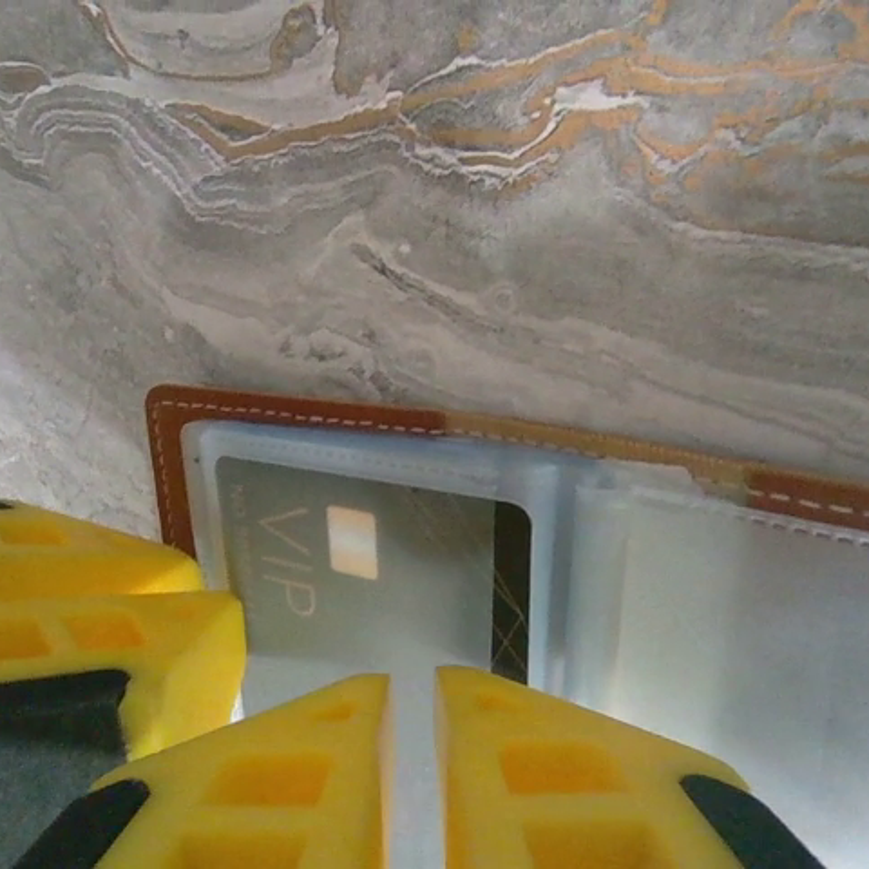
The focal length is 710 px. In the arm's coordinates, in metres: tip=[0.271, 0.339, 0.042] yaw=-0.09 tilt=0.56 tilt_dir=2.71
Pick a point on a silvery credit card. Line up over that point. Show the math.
Silvery credit card: pixel (368, 580)
Where the gripper would land: (453, 660)
Gap right in the picture ≈ -0.015 m
Gap up in the picture ≈ 0.010 m
Picture right, in the arm's axes = (cos(yaw), sin(yaw)) = (cos(-0.09), sin(-0.09)) = (0.996, -0.090)
Picture up, in the arm's axes = (-sin(yaw), cos(yaw)) = (0.090, 0.996)
Move = gap right × picture right + gap up × picture up = -0.015 × (0.996, -0.090) + 0.010 × (0.090, 0.996) = (-0.014, 0.011) m
Target = tip + move = (0.271, 0.339) + (-0.014, 0.011) = (0.257, 0.350) m
Distance to move = √((-0.014)² + 0.011²) = 0.018 m
Lined up before the move (within 0.02 m)? 0.018 < 0.02, so yes
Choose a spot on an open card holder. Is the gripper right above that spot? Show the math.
Open card holder: pixel (169, 475)
Where the gripper would land: (453, 660)
Gap right in the picture ≈ -0.064 m
Gap up in the picture ≈ 0.017 m
Picture right, in the arm's axes = (cos(yaw), sin(yaw)) = (cos(-0.09), sin(-0.09)) = (0.996, -0.090)
Picture up, in the arm's axes = (-sin(yaw), cos(yaw)) = (0.090, 0.996)
Move = gap right × picture right + gap up × picture up = -0.064 × (0.996, -0.090) + 0.017 × (0.090, 0.996) = (-0.062, 0.023) m
Target = tip + move = (0.271, 0.339) + (-0.062, 0.023) = (0.209, 0.362) m
Distance to move = √((-0.062)² + 0.023²) = 0.066 m
Lined up (within 0.02 m)? 0.066 ≥ 0.02, so no
